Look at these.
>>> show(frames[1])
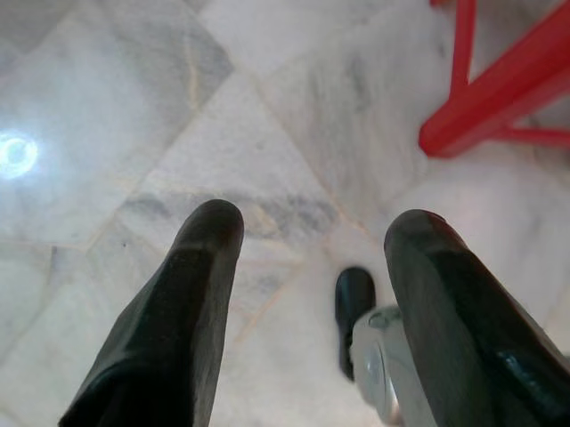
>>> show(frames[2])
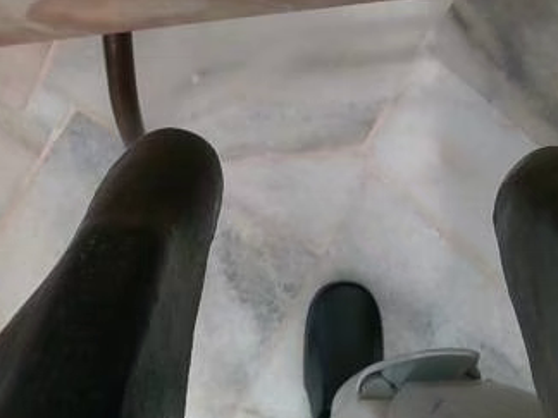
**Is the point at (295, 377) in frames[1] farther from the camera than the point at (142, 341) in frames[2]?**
yes

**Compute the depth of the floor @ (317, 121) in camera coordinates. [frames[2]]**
66.3 centimeters

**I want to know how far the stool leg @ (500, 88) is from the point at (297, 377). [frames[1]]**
54.8 centimeters

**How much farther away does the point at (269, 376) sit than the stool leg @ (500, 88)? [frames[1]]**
18.0 centimeters

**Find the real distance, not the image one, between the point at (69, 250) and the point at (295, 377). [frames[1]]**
47.2 centimeters

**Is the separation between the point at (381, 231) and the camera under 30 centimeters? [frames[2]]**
no

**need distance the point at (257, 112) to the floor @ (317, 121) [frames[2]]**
5.8 centimeters

